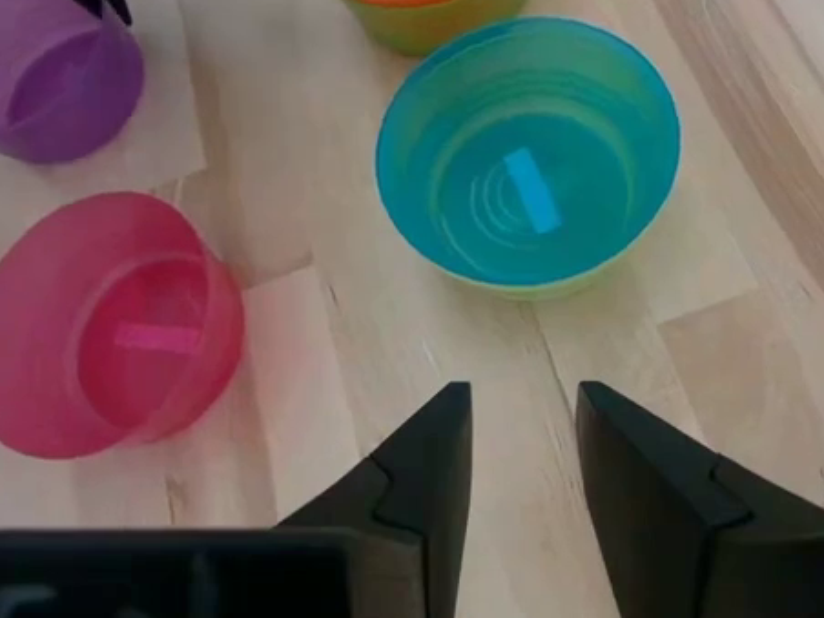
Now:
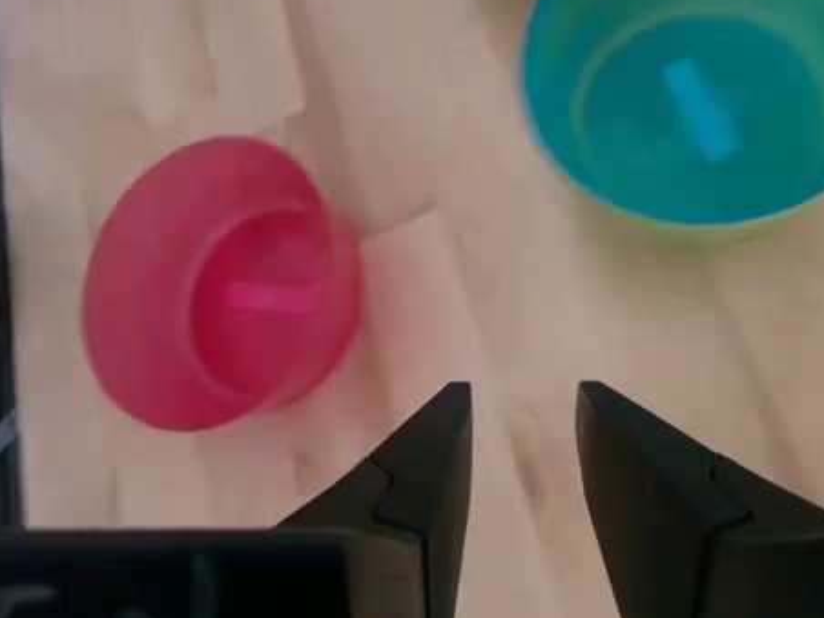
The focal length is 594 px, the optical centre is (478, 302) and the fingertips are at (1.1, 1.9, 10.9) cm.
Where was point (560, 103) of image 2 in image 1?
[418, 178]
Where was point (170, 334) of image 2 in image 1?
[55, 366]
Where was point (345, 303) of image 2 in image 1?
[225, 342]
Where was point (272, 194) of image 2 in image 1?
[164, 244]
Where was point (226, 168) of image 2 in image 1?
[123, 219]
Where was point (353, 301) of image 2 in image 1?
[234, 341]
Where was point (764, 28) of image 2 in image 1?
[584, 126]
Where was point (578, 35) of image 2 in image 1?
[434, 124]
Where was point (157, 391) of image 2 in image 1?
[35, 419]
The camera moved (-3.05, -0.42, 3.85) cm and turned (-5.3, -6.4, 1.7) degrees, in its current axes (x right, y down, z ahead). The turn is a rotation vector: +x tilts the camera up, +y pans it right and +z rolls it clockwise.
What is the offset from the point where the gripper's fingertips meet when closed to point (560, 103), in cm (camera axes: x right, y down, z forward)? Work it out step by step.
Match in image 1: (418, 178)
Lens distortion: small
Without the rotation = (418, 178) rotated by (5.3, 6.4, -1.7) degrees = (479, 121)
Parallax in x = 479 − 560 = -81 px
Pixels from centre = 479 − 478 = 1 px
Depth = (focal length × move right − pixels from centre × move ahead) / parallax = (594 × (-3.05) − 1 × 3.85) / (-81) = (-1811.7 − 3.85) / (-81) = -1815.55 / (-81) = 22.4 cm
Right of the camera = (x − centre x) × depth / focal length = (560 − 478) × 22.4 / 594 = 3.1 cm
Down from the camera = (y − centre y) × depth / focal length = (103 − 302) × 22.4 / 594 = -7.5 cm
Offset = (right, down, depth) − fingertips = (3.1, -7.5, 22.4) − (1.1, 1.9, 10.9) = (2.0, -9.4, 11.5) cm
Between the fingers? no
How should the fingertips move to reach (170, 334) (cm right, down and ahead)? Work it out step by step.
Match in image 1: (55, 366)
Lens distortion: small, but the point shifts too little to triangulate reliably
Estimated depth ≈ 26.6 cm
Right of the camera = (x − centre x) × depth / focal length = (170 − 478) × 26.6 / 594 = -13.8 cm
Down from the camera = (y − centre y) × depth / focal length = (334 − 302) × 26.6 / 594 = 1.4 cm
Offset = (right, down, depth) − fingertips = (-13.8, 1.4, 26.6) − (1.1, 1.9, 10.9) = (-14.9, -0.5, 15.7) cm
Between the fingers? no
